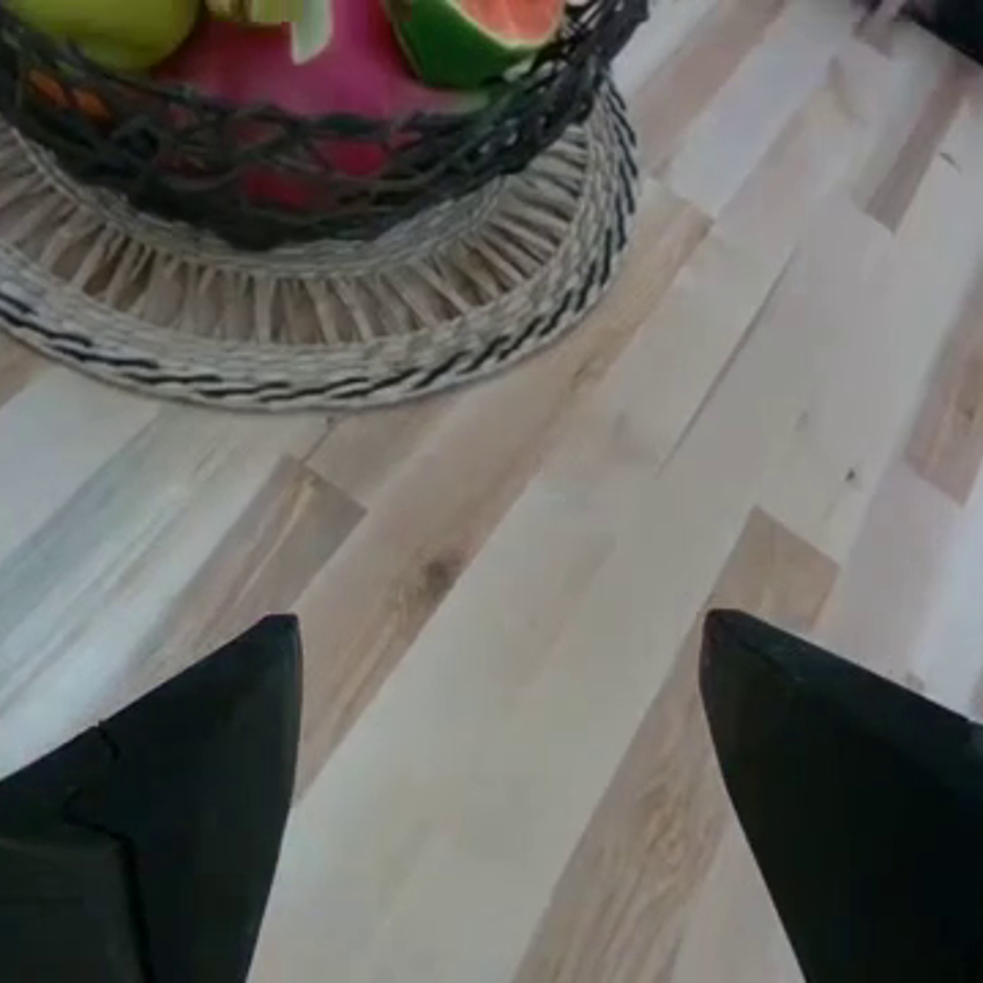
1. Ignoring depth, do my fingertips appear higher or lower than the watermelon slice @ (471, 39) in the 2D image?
The fingertips are lower in the 2D image.
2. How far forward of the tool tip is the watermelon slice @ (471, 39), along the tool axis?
It's 25.4 cm.
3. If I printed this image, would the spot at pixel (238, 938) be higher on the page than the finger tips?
No.
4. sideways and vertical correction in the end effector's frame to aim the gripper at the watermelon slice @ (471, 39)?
You'd move 0.7 cm to the right and 10.3 cm up.
